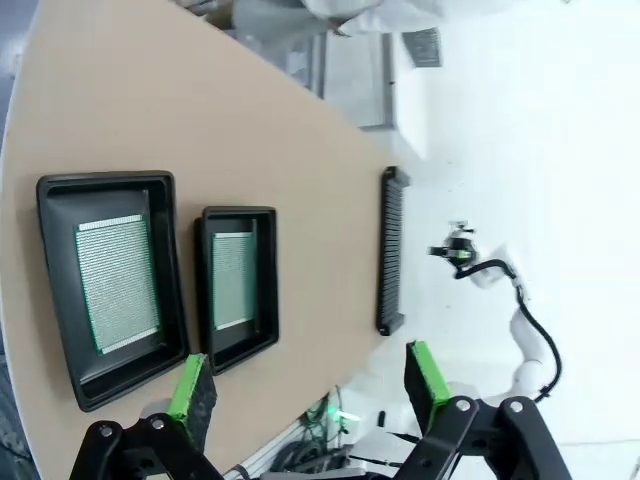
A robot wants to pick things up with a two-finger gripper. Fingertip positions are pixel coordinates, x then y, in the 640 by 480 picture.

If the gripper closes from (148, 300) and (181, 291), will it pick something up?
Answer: Yes

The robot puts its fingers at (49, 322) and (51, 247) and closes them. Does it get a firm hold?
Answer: No

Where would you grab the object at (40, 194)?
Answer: [[33, 306], [71, 295]]

